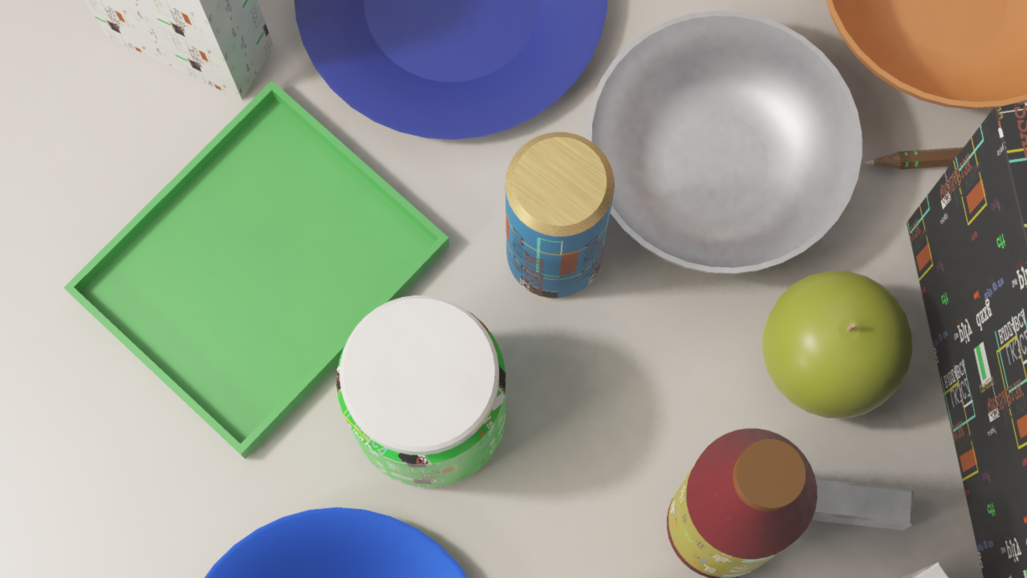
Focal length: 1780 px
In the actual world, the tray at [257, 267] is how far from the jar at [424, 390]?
17.1 cm.
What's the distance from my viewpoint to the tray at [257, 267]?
98.7 cm.
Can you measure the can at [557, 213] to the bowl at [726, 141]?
18.2 cm.
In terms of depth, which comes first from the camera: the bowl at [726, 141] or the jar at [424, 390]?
The jar.
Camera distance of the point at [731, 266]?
96.2 cm.
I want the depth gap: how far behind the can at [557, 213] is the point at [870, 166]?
14.6 cm.
